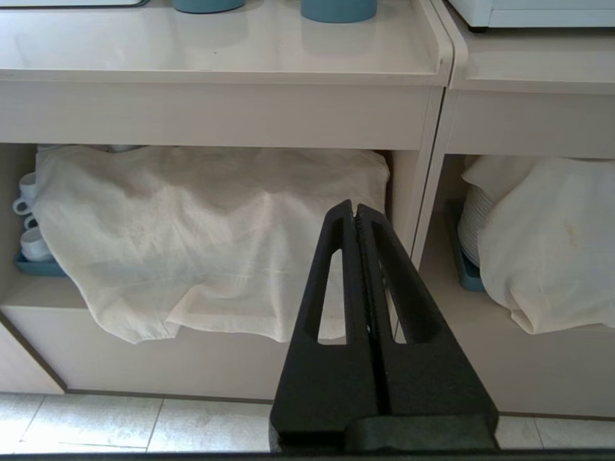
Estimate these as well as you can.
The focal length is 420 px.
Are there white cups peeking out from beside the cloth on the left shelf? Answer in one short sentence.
Yes, some white cups show at the left edge of the cloth.

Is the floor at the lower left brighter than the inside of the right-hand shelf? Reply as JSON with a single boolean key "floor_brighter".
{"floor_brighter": true}

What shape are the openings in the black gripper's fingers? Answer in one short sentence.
The openings are long and roughly triangular, narrowing towards the fingertips.

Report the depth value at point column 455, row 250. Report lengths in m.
0.929 m

